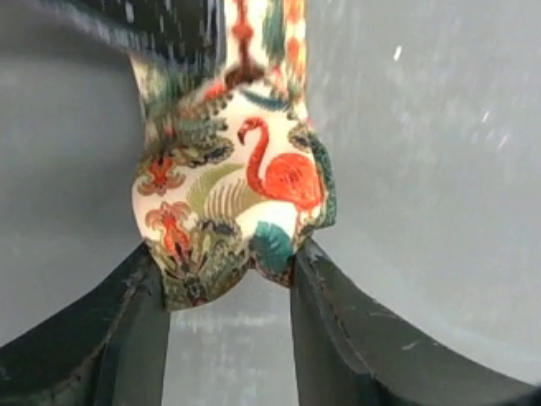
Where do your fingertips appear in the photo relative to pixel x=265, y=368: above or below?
Above.
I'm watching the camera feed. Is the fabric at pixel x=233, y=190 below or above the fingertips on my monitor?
Above.
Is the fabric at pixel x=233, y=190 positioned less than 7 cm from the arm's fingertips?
Yes.
